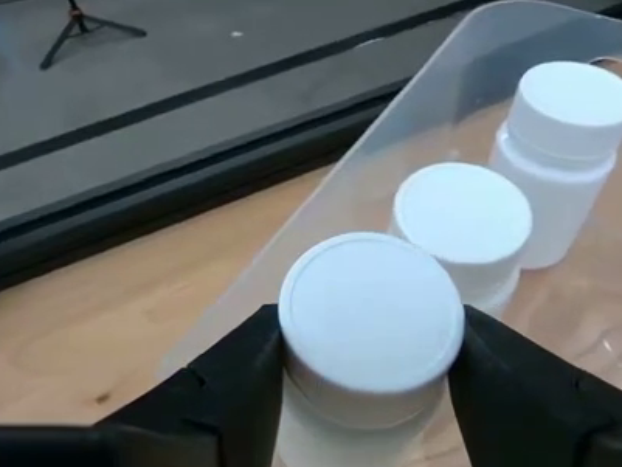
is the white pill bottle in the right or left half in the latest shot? right
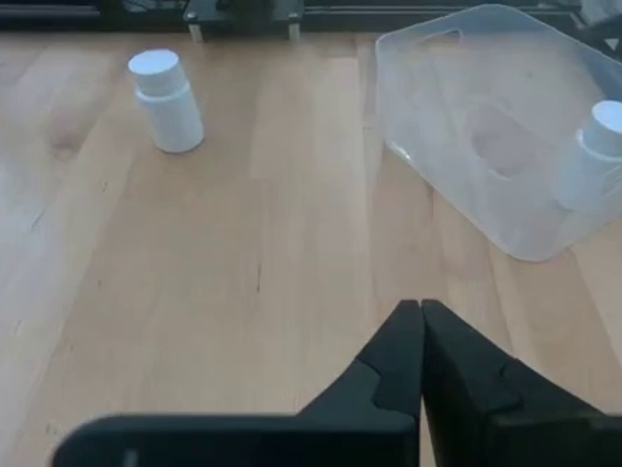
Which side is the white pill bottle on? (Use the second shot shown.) left
